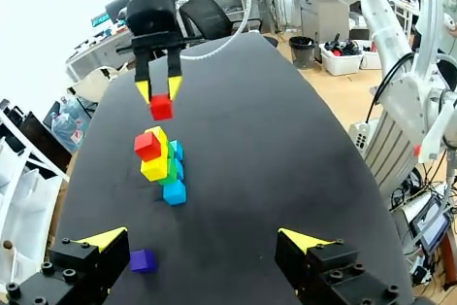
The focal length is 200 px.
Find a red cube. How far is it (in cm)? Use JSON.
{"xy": [160, 106], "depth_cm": 29.4}
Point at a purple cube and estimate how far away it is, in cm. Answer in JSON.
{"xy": [141, 259], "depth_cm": 27.1}
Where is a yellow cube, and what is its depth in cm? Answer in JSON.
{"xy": [154, 169], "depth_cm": 29.8}
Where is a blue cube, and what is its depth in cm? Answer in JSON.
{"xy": [174, 193], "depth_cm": 32.8}
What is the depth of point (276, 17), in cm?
217.0
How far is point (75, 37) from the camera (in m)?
2.54
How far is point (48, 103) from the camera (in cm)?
215.9
